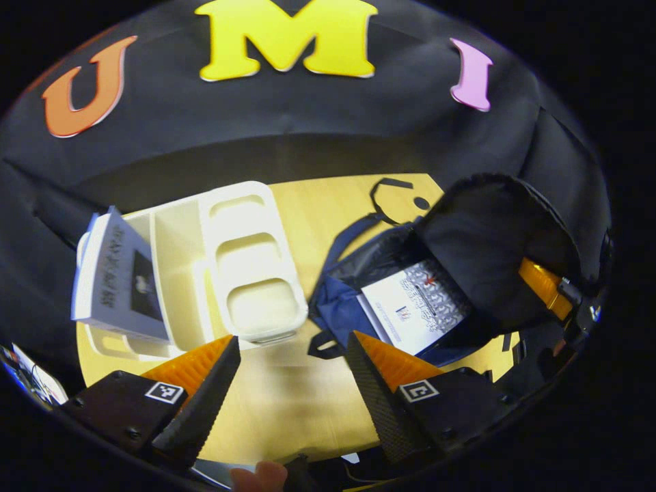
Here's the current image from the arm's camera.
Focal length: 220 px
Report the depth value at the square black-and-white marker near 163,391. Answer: 4.6 cm from the camera.
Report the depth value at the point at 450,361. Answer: 29.7 cm from the camera.
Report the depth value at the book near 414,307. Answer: 34.6 cm from the camera.
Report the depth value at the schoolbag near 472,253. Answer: 28.0 cm from the camera.
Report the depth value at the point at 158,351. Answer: 23.3 cm from the camera.
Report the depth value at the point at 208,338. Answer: 29.6 cm from the camera.
